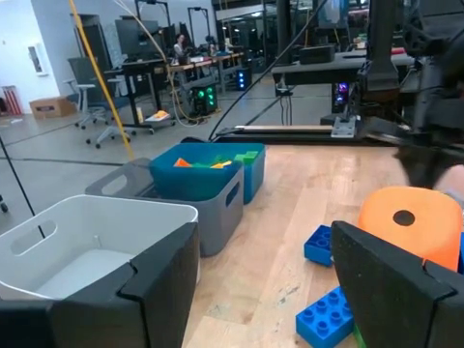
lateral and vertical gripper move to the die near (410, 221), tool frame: 140 millimeters to the right and 71 millimeters down.
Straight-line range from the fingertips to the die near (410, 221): 210 millimeters.
